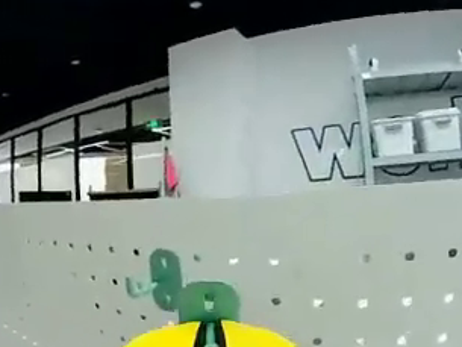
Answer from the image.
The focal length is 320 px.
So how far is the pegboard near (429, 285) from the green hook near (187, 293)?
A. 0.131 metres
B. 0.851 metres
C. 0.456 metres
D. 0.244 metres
A.
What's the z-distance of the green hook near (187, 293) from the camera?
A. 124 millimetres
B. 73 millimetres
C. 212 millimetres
A.
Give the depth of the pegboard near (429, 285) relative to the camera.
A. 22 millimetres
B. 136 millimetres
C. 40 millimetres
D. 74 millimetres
B.
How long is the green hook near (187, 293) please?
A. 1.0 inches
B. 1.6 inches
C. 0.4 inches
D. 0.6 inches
A.
